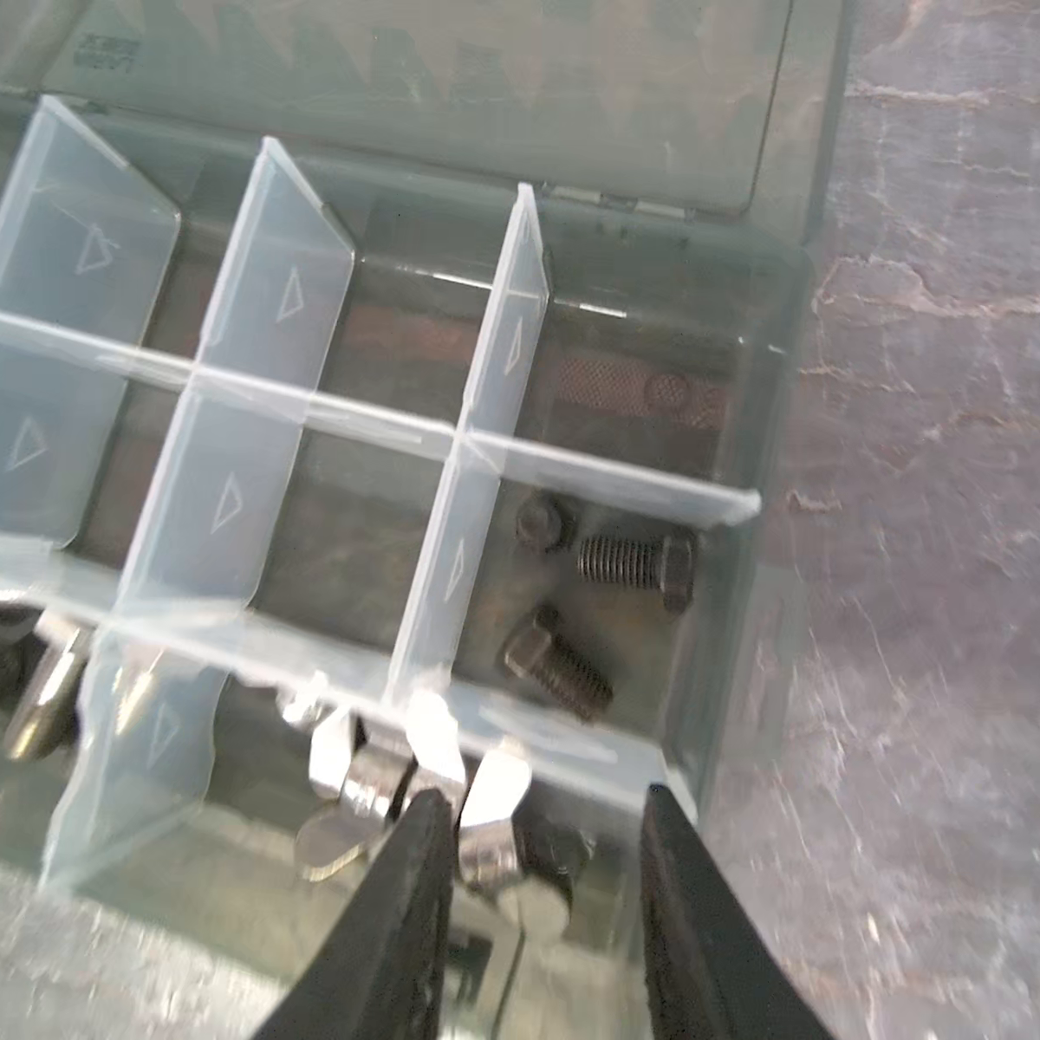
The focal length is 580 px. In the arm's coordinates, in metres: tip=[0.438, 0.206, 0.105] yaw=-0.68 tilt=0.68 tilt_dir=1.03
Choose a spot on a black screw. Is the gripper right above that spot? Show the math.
Black screw: pixel (614, 561)
Where the gripper would land: (556, 778)
Gap right in the image: about 0.014 m
Gap up in the image: about 0.048 m
Image right, in the arm's axes = (cos(yaw), sin(yaw)) = (cos(-0.68), sin(-0.68)) = (0.778, -0.629)
Image up, in the arm's axes = (-sin(yaw), cos(yaw)) = (0.629, 0.778)
Move = gap right * image right + gap up * image up = 0.014 * (0.778, -0.629) + 0.048 * (0.629, 0.778) = (0.041, 0.029) m
Target = tip + move = (0.438, 0.206) + (0.041, 0.029) = (0.479, 0.235) m
Distance to move = sqrt(0.041^2 + 0.029^2) = 0.050 m
Lined up (within 0.02 m)? 0.050 >= 0.02, so no
